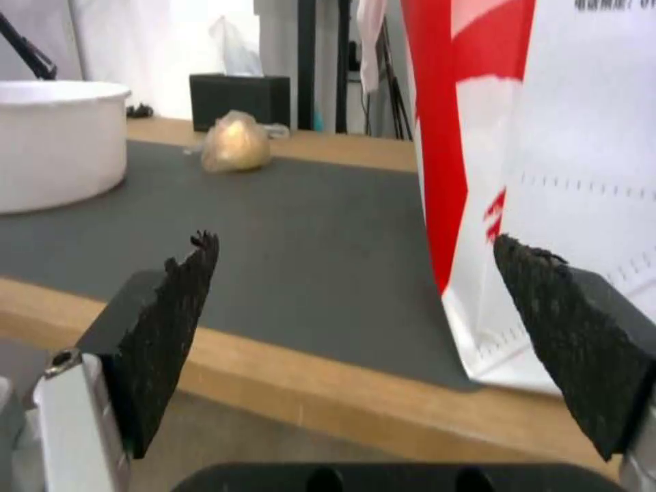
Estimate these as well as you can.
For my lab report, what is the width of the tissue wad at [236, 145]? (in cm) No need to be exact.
10 cm, roughly.
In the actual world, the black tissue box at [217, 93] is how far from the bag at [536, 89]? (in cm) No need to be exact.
I get 71 cm.
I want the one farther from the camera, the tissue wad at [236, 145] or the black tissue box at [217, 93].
the black tissue box
